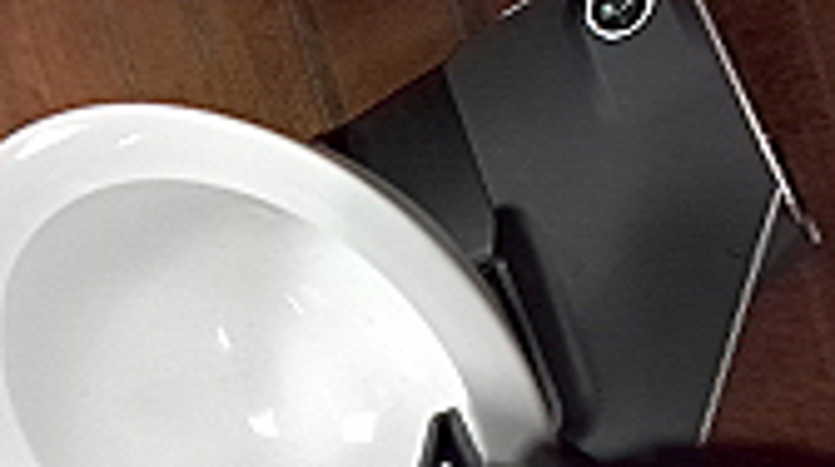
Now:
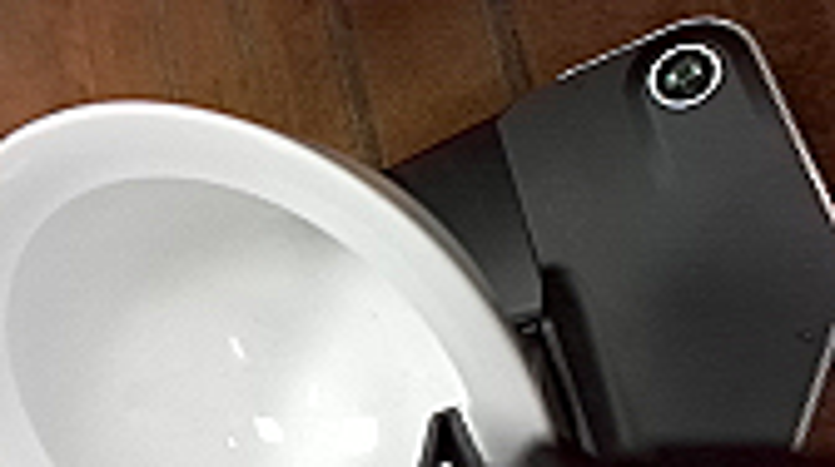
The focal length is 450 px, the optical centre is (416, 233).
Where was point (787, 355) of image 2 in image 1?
[722, 272]
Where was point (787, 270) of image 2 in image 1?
[721, 193]
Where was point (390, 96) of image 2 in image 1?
[344, 51]
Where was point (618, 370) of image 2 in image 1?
[570, 301]
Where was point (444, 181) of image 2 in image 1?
[399, 133]
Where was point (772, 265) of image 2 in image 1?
[708, 189]
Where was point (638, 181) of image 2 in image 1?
[582, 117]
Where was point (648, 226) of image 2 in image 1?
[593, 161]
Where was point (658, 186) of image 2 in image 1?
[600, 120]
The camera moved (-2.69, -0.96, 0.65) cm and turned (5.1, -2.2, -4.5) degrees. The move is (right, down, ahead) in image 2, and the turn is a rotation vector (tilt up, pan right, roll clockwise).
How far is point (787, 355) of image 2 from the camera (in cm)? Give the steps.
Same point in image 1: (722, 272)
Lens distortion: small
Corrected for the turn = (722, 272) rotated by (-5.1, 2.2, 4.5) degrees = (747, 340)
Shift in x = 747 - 787 = -40 px
Pixels from centre = 747 - 416 = 331 px
Depth = (focal length * move right - pixels from centre * move ahead) / shift = (450 * (-2.69) - 331 * 0.65) / (-40) = (-1210.5 - 215.15) / (-40) = -1425.65 / (-40) = 35.6 cm
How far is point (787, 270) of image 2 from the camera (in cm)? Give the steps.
Same point in image 1: (721, 193)
Lens distortion: small
Corrected for the turn = (721, 193) rotated by (-5.1, 2.2, 4.5) degrees = (747, 258)
Shift in x = 747 - 787 = -40 px
Pixels from centre = 747 - 416 = 331 px
Depth = (focal length * move right - pixels from centre * move ahead) / shift = (450 * (-2.69) - 331 * 0.65) / (-40) = (-1210.5 - 215.15) / (-40) = -1425.65 / (-40) = 35.6 cm
